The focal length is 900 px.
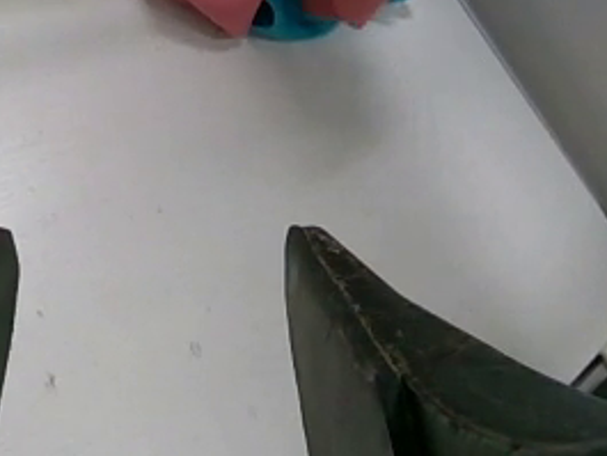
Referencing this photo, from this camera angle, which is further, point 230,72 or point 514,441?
point 230,72

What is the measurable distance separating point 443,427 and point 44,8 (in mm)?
508

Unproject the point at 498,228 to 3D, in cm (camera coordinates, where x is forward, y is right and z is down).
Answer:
(73.0, 14.9, -0.2)

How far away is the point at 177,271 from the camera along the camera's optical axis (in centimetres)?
51.1

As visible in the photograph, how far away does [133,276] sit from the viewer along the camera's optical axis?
49.1 centimetres

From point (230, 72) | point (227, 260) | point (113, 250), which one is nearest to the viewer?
point (113, 250)

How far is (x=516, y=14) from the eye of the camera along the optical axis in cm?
88.9

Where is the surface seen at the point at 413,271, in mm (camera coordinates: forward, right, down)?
(644, 74, 29)

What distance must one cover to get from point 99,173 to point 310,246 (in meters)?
0.390

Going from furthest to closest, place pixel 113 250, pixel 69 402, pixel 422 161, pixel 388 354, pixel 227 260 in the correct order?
pixel 422 161 → pixel 227 260 → pixel 113 250 → pixel 69 402 → pixel 388 354

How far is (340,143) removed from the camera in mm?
651

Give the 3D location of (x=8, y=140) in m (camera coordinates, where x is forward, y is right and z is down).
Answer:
(0.472, -0.161, -0.047)

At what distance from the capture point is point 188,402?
483 mm

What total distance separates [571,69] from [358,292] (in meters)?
0.818

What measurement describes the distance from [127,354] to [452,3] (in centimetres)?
51.6

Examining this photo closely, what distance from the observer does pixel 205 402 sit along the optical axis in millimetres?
489

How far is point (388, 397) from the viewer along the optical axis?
8.3 cm

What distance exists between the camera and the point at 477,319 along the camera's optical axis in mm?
664

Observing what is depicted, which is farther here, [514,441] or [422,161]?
[422,161]

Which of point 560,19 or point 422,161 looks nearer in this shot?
point 422,161

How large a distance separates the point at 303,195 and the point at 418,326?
503 millimetres

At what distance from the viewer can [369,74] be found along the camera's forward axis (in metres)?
0.709

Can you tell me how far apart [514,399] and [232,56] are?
1.826 ft
